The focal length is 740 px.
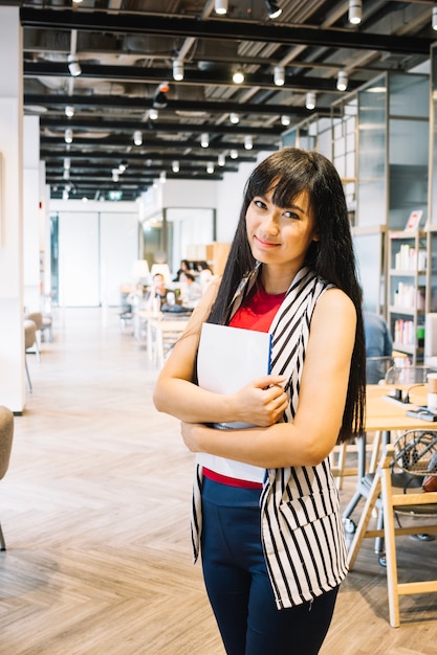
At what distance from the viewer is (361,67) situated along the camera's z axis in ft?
33.6

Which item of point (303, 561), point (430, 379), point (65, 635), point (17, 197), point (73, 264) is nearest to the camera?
point (303, 561)

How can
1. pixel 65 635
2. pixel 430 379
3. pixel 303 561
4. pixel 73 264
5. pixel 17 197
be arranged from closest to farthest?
pixel 303 561 → pixel 65 635 → pixel 430 379 → pixel 17 197 → pixel 73 264

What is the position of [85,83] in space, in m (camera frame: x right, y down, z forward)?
(-2.10, -3.87, 11.71)

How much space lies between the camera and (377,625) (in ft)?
10.4

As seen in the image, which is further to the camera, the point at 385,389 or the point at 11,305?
the point at 11,305

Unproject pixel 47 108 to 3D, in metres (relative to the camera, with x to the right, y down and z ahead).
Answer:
(-3.11, -4.00, 13.51)

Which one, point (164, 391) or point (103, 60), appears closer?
point (164, 391)

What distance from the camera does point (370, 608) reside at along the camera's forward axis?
3.31 meters

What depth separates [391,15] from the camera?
29.2ft

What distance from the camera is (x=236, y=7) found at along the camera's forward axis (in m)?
8.24

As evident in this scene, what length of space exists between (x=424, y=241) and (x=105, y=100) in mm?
5908

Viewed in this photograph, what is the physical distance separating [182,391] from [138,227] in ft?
93.2

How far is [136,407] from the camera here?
8.07m

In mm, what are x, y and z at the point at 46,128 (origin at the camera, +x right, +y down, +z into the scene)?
(-3510, -4077, 15141)

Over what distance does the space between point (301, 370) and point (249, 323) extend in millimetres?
212

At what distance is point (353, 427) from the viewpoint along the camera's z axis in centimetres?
167

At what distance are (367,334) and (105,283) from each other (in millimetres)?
24282

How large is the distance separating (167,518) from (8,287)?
11.8 ft

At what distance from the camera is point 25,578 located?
361 centimetres

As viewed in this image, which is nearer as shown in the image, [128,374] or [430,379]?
[430,379]

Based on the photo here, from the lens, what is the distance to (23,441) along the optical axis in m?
6.46

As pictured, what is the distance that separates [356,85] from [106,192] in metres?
17.4
